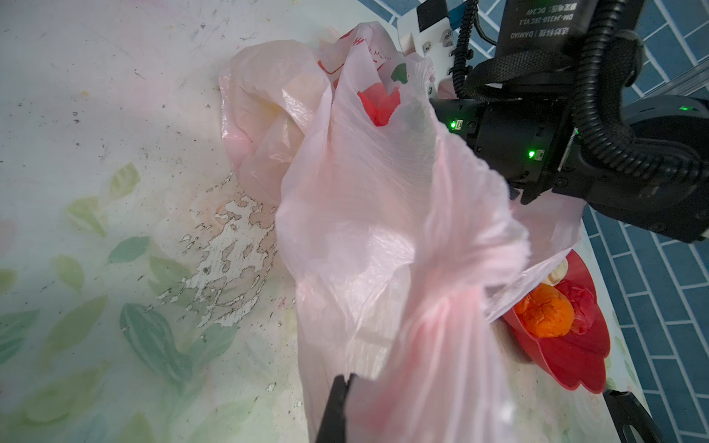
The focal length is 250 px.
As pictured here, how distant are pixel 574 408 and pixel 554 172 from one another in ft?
1.37

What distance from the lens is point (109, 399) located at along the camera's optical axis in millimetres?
155

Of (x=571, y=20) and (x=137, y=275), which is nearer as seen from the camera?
(x=571, y=20)

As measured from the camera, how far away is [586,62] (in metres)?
0.13

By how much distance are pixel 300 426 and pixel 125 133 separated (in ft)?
0.88

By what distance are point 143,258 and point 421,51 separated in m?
0.28

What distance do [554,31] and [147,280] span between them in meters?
0.29

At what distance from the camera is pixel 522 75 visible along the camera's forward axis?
152 millimetres

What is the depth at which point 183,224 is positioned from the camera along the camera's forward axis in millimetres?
206

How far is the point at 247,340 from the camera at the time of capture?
0.20 meters

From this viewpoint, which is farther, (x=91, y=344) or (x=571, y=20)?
(x=91, y=344)

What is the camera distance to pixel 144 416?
159mm

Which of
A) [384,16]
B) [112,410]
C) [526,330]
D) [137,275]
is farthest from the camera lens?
[384,16]

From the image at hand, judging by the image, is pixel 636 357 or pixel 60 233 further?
pixel 636 357

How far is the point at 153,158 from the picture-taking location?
21.1 centimetres

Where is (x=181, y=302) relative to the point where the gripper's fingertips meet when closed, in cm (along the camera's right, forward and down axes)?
(-12.5, 9.3, -0.5)

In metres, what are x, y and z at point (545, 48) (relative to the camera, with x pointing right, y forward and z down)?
(0.107, 0.134, -0.095)

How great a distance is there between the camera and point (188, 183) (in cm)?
21.8

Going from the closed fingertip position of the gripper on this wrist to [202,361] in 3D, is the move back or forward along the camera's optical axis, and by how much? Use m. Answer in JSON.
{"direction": "forward", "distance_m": 0.087}

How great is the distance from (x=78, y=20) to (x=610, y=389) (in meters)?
0.88

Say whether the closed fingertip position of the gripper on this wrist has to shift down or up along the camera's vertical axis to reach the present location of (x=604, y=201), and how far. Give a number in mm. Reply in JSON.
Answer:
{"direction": "up", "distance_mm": 70}

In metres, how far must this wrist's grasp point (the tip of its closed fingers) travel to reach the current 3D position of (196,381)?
0.14

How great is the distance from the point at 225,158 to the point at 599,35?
0.27 metres

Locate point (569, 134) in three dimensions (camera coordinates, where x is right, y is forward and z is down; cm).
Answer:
(13.7, 15.2, -5.9)

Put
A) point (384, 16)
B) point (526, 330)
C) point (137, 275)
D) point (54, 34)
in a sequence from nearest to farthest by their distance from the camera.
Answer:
point (137, 275), point (54, 34), point (526, 330), point (384, 16)

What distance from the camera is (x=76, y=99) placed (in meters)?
0.20

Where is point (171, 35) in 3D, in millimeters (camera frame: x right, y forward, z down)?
(-182, 258, -197)
